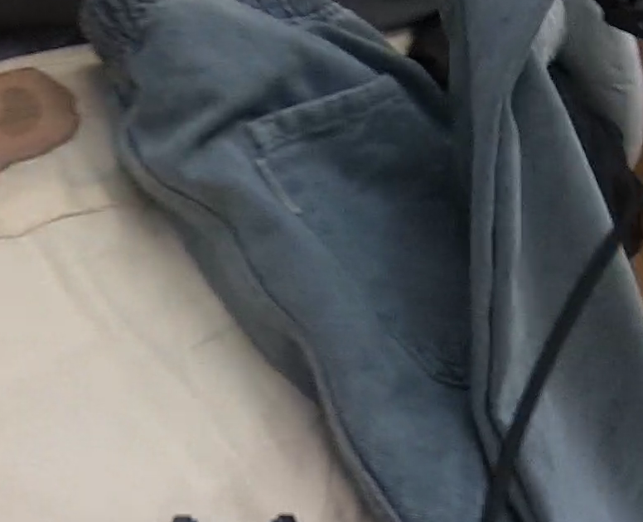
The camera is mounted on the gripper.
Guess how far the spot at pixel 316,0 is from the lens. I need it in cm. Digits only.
32.8
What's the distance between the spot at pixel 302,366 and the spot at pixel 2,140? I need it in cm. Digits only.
16.8
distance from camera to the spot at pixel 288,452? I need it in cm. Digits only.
23.1
